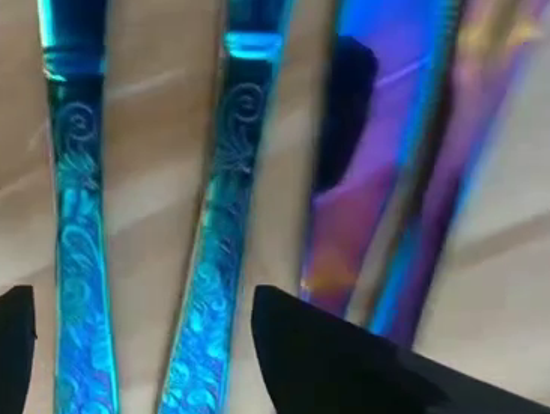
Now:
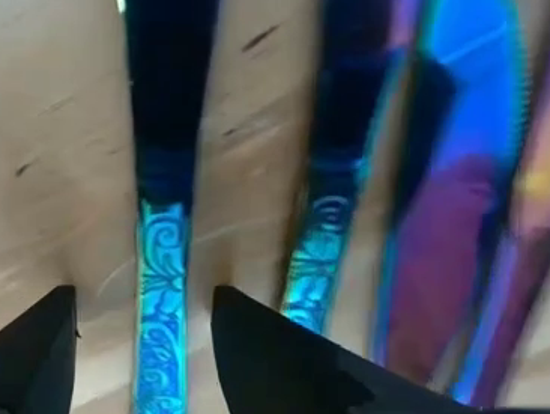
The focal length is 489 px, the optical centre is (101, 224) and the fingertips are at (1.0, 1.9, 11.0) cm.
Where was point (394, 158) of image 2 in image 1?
[331, 7]
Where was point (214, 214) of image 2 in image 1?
[139, 63]
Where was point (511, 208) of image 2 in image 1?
[450, 70]
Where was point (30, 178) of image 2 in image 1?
out of view
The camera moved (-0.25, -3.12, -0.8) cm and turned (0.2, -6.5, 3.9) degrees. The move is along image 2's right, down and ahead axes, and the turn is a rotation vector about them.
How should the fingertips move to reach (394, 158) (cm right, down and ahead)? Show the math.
Match in image 1: (331, 7)
Lens distortion: small
With the camera's turn undone = (331, 7) rotated by (-0.2, 6.5, -3.9) degrees = (386, -22)
Disparity in y = -22 − 158 = -180 px
Pixels from centre = -22 − 224 = -246 px
Depth = (focal length × move down − pixels from centre × move ahead) ÷ disparity = (489 × (-3.12) − (-246) × (-0.8)) ÷ (-180) = (-1525.68 − 196.8) ÷ (-180) = -1722.48 ÷ (-180) = 9.6 cm
Right of the camera = (x − centre x) × depth ÷ focal length = (394 − 101) × 9.6 ÷ 489 = 5.8 cm
Down from the camera = (y − centre y) × depth ÷ focal length = (158 − 224) × 9.6 ÷ 489 = -1.3 cm
Offset = (right, down, depth) − fingertips = (5.8, -1.3, 9.6) − (1.0, 1.9, 11.0) = (4.8, -3.2, -1.4) cm
Between the fingers? no
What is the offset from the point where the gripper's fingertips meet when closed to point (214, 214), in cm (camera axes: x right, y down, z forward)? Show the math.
Match in image 1: (139, 63)
Lens distortion: small
With the camera's turn undone = (139, 63) rotated by (-0.2, 6.5, -3.9) degrees = (184, 58)
Disparity in y = 58 − 214 = -156 px
Pixels from centre = 58 − 224 = -166 px
Depth = (focal length × move down − pixels from centre × move ahead) ÷ disparity = (489 × (-3.12) − (-166) × (-0.8)) ÷ (-156) = (-1525.68 − 132.8) ÷ (-156) = -1658.48 ÷ (-156) = 10.6 cm
Right of the camera = (x − centre x) × depth ÷ focal length = (214 − 101) × 10.6 ÷ 489 = 2.4 cm
Down from the camera = (y − centre y) × depth ÷ focal length = (214 − 224) × 10.6 ÷ 489 = -0.2 cm
Offset = (right, down, depth) − fingertips = (2.4, -0.2, 10.6) − (1.0, 1.9, 11.0) = (1.4, -2.1, -0.4) cm
Between the fingers? no
